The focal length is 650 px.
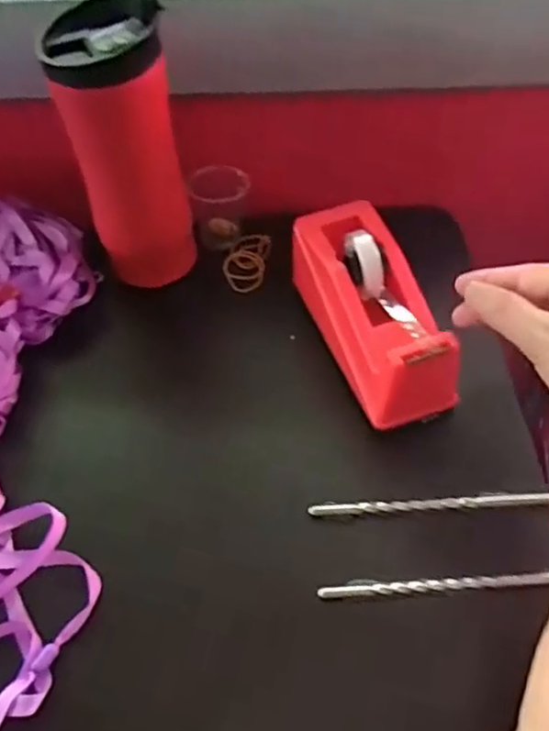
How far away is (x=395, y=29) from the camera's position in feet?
2.36

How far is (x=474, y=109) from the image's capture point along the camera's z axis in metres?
0.54

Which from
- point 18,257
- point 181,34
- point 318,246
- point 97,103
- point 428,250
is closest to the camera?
point 97,103

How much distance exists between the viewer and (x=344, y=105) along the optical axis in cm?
51.6

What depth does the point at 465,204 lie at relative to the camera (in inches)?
22.46

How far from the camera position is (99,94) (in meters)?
0.40

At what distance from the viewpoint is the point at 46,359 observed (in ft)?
1.67

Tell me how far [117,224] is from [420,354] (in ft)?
0.78

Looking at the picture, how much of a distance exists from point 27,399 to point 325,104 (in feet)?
1.08

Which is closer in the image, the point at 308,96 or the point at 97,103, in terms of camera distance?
the point at 97,103

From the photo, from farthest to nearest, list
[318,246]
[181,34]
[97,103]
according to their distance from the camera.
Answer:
[181,34]
[318,246]
[97,103]

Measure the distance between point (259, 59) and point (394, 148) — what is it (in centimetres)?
26.6

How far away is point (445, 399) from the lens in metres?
0.42

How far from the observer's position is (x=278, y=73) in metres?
0.74

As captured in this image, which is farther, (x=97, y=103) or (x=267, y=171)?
(x=267, y=171)

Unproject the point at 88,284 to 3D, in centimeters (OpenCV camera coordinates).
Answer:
(-14.3, -6.2, 49.7)

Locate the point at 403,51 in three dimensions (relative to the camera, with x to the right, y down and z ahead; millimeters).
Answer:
(144, -351, 735)

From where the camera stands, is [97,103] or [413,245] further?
[413,245]

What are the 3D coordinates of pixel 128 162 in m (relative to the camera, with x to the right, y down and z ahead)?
(-0.097, -0.135, 0.432)

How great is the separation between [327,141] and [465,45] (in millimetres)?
310

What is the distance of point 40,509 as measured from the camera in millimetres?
379

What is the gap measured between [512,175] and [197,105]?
0.900ft

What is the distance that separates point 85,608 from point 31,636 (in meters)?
0.03
